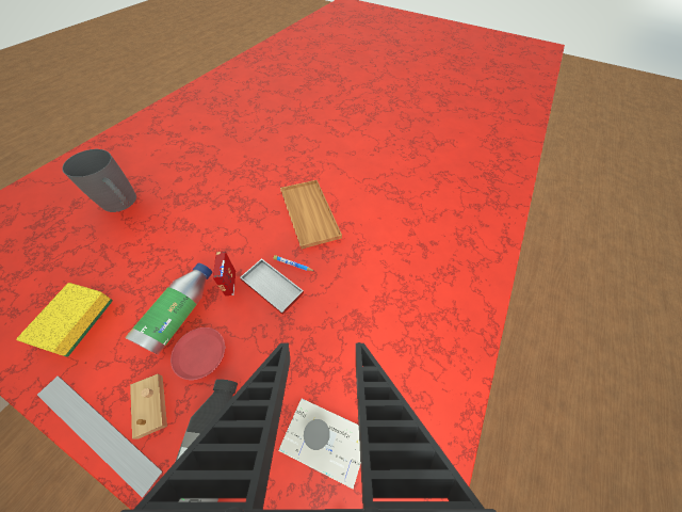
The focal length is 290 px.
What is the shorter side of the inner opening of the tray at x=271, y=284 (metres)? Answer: 0.049 m
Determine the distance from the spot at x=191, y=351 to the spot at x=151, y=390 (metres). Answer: 0.069 m
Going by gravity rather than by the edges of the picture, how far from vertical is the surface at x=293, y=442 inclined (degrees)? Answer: 90 deg
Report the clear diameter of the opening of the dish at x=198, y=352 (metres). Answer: 0.077 m
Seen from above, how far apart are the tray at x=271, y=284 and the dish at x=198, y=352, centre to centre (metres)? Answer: 0.154 m
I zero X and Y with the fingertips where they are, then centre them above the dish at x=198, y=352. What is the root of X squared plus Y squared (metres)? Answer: 0.215 m
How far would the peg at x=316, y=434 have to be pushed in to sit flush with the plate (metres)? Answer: 0.027 m
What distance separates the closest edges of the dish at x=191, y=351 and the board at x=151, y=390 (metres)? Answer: 0.019 m
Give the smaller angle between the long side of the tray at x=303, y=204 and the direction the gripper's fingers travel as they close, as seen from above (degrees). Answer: 70 deg
